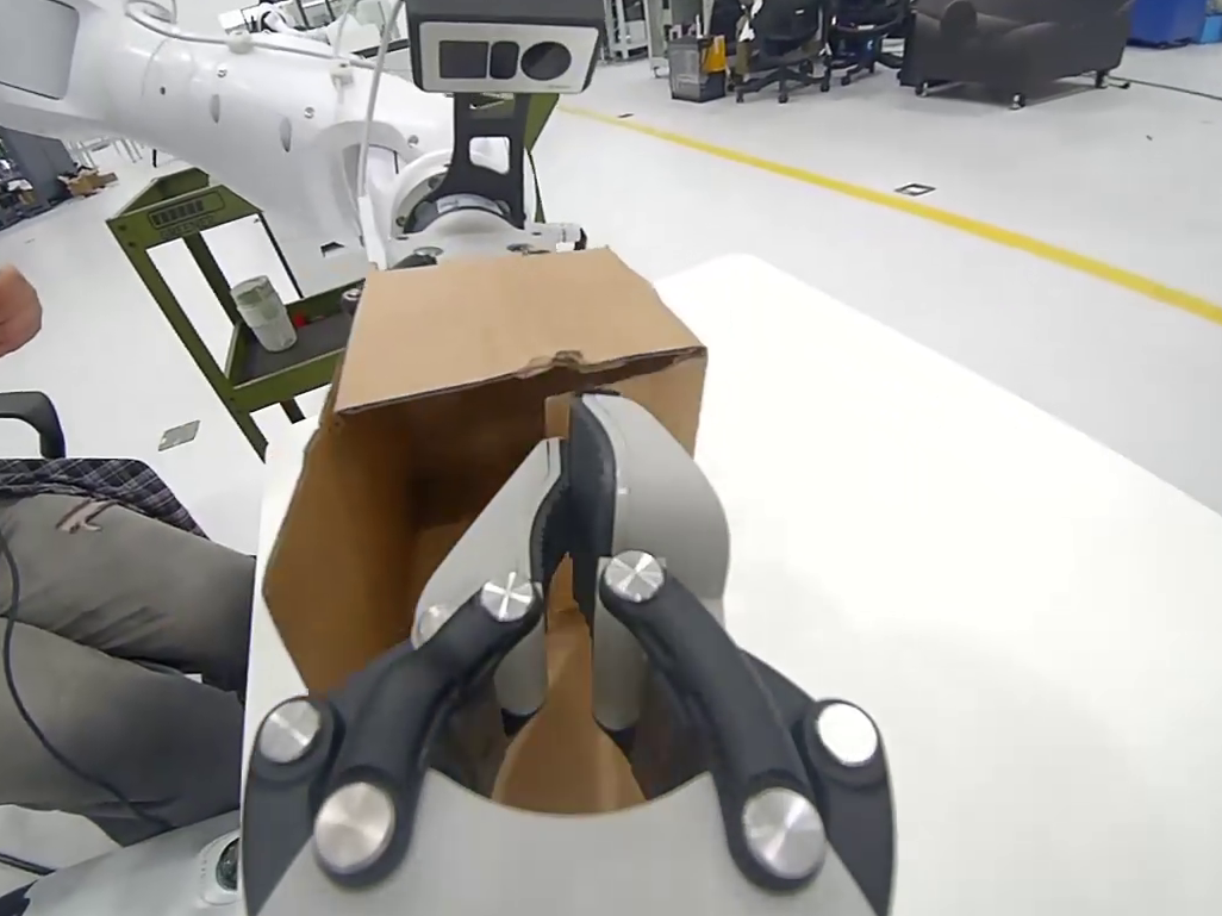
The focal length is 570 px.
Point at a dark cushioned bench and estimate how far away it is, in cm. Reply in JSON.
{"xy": [1024, 27], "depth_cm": 293.2}
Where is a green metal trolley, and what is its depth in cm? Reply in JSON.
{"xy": [191, 218], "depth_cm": 77.0}
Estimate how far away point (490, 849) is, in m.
0.057
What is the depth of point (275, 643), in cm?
40.3
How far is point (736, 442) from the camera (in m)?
0.455
